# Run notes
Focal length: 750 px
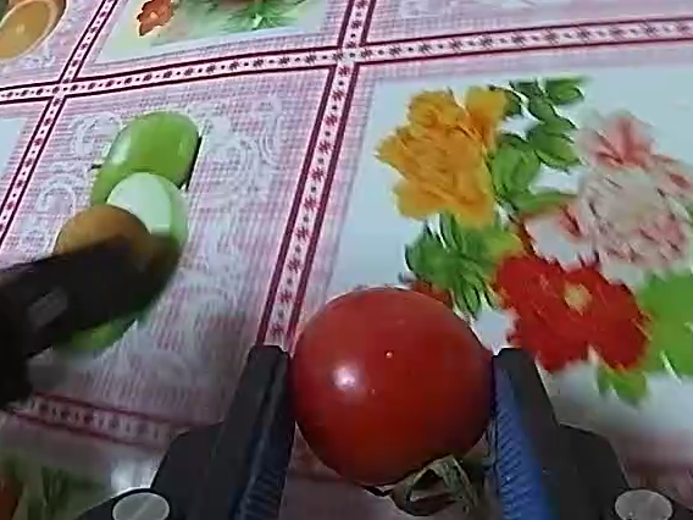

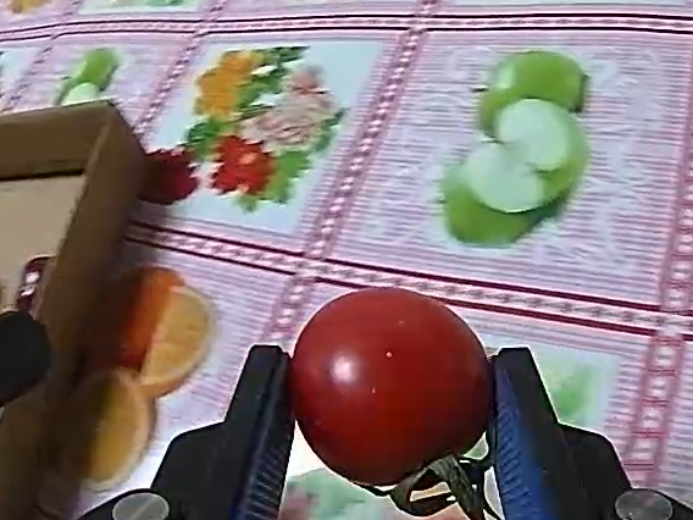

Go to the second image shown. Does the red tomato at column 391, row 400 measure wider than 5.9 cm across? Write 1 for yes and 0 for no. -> 0
